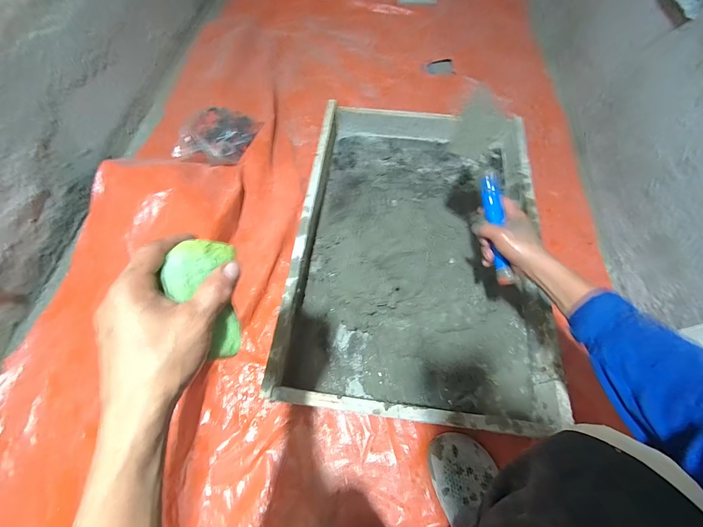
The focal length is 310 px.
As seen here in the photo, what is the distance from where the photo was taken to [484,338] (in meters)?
0.64

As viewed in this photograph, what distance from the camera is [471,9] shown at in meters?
1.15

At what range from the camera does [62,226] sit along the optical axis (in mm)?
740

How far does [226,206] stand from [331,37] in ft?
2.77

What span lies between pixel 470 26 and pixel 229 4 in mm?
877

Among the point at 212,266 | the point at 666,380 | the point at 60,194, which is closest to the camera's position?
the point at 212,266

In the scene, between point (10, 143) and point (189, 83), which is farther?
point (189, 83)

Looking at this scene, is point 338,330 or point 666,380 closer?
point 666,380

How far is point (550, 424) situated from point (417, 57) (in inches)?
44.52

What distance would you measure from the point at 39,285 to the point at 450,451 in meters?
0.93

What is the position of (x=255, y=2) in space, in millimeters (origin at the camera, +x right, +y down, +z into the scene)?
(-354, -965, 1154)

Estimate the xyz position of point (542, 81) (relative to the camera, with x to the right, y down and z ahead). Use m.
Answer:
(0.585, -0.558, 0.957)

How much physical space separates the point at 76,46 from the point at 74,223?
41.4cm

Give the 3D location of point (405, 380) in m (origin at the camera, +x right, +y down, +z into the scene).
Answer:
(0.104, 0.228, 0.609)

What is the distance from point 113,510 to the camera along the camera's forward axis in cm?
17.1

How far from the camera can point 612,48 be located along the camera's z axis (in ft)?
2.60

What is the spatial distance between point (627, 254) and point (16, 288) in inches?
51.89

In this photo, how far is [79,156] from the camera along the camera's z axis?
758 mm

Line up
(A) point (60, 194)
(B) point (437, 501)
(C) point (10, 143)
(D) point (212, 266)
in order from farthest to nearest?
(A) point (60, 194) > (C) point (10, 143) > (B) point (437, 501) > (D) point (212, 266)

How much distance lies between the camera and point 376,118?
0.88m

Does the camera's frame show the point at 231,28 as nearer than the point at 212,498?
No

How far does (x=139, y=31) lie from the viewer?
0.92m

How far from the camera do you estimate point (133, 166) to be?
28.68 inches
